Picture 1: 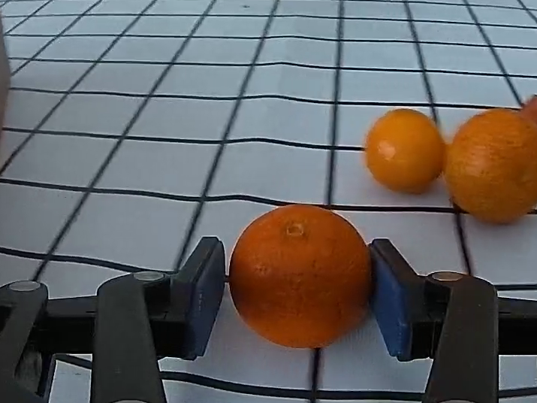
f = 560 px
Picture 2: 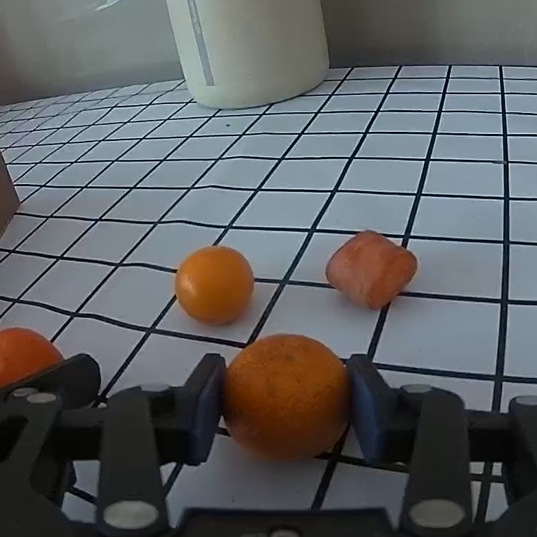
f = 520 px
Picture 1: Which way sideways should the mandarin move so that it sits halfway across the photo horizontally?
Left.
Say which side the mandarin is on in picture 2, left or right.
Left.
